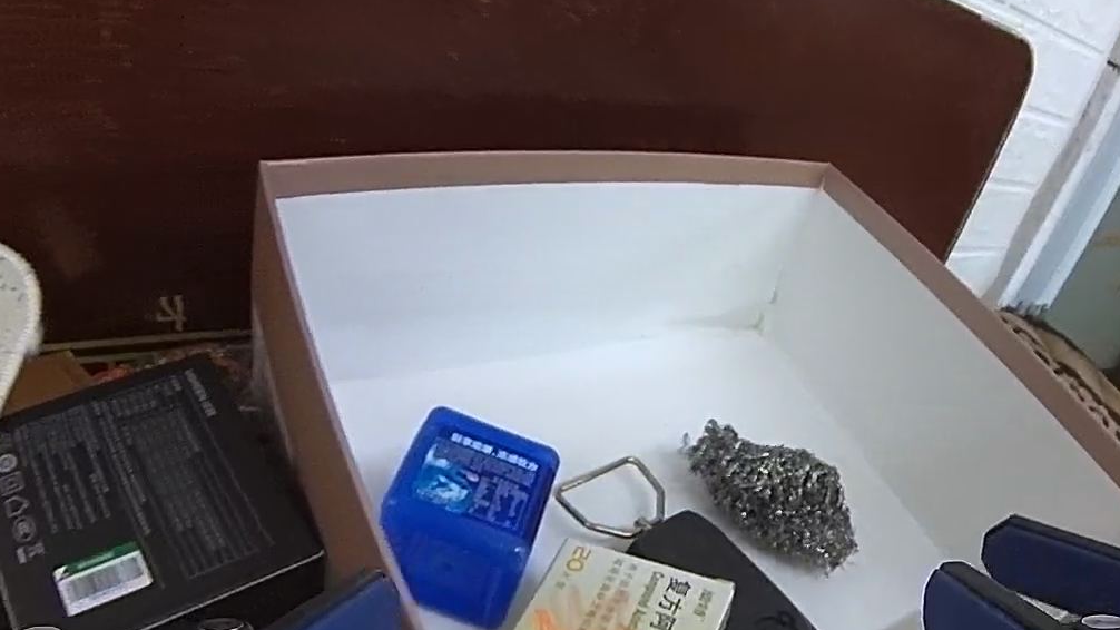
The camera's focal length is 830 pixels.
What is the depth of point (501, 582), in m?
0.286
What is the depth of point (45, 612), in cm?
18.0
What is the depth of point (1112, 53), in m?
0.678
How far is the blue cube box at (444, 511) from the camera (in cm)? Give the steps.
Actual span: about 5.4 cm
Edge pixels: (387, 489), (533, 546)
Span in pixels = sqrt((533 - 387)^2 + (546 - 489)^2) = 157 px
Depth = focal length * actual span / span in pixels = 830 * 5.4 / 157 = 28.5 cm
